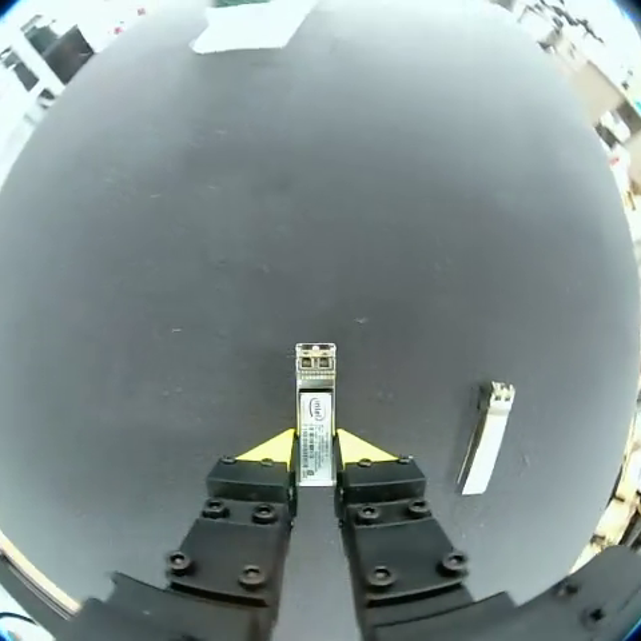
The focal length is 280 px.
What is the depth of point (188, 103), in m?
0.130
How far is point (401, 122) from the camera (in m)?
0.130
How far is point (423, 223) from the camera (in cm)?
12.4
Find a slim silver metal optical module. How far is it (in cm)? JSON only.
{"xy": [315, 357], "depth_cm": 10.5}
